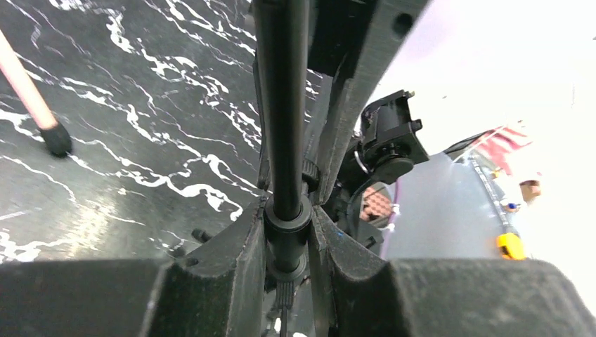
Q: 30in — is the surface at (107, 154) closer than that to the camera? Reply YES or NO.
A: YES.
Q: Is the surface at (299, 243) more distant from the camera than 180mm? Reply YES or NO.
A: NO.
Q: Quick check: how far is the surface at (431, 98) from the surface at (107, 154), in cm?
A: 34.4
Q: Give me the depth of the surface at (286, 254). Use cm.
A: 12.9
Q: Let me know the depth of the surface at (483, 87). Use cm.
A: 30.4
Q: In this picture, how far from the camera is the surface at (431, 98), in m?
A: 0.334
